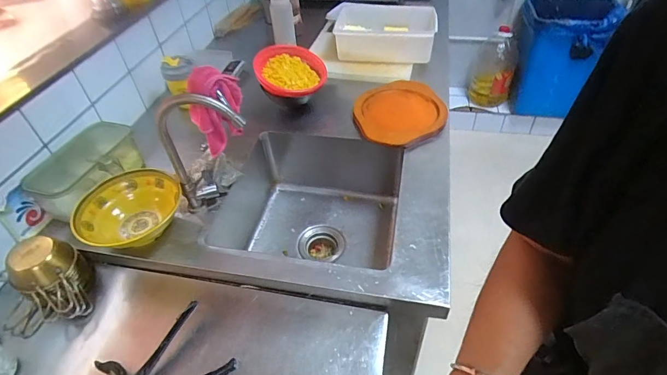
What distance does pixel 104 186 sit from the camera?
0.746 m

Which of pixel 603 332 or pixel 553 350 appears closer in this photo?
pixel 603 332

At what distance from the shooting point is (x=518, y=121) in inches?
78.18

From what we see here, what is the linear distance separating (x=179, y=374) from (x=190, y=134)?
1.991ft

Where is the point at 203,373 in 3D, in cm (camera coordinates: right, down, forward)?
(-19.4, 27.8, 58.2)

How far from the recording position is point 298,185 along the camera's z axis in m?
1.046

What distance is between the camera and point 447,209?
2.472 ft

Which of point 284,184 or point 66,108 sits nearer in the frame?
point 66,108

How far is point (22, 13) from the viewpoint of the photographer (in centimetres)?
117.5

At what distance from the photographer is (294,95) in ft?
3.069

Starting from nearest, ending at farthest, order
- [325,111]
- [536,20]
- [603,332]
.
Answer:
[603,332]
[325,111]
[536,20]

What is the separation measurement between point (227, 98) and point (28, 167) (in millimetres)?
412

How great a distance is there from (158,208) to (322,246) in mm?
395

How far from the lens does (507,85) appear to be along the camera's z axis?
2.004 metres

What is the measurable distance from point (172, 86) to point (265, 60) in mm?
252

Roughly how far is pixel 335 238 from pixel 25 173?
0.651 m

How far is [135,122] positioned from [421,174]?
2.541ft

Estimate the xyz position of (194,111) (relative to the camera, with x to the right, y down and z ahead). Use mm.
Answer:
(-246, -134, 691)

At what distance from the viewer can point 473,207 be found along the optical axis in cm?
187.3

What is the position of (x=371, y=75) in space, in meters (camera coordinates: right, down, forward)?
(0.109, -0.322, 1.115)

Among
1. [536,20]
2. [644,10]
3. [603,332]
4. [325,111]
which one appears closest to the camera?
[644,10]

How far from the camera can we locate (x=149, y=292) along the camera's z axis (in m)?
0.700

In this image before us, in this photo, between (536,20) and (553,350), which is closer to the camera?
(553,350)
